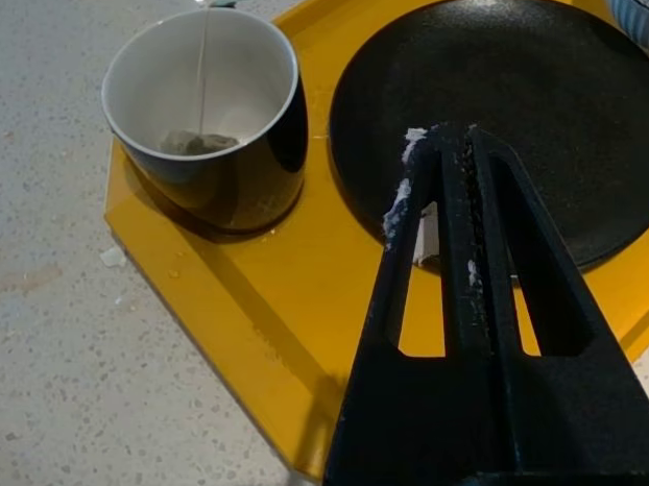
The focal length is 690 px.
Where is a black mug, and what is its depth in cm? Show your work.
Position in the image: (186, 88)
Endpoints: (187, 12), (227, 231)
Apparent size = √((227 − 187)² + (231 − 12)²) = 223 px
Actual size ≈ 11.0 cm
Depth = focal length × actual size ÷ apparent size = 690 × 11.0 ÷ 223 = 34.0 cm
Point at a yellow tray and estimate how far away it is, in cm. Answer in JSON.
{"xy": [265, 293], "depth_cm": 36.0}
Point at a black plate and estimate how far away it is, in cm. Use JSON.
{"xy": [510, 64], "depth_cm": 43.7}
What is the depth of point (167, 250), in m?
0.344
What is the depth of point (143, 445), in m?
0.323
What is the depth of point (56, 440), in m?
0.325
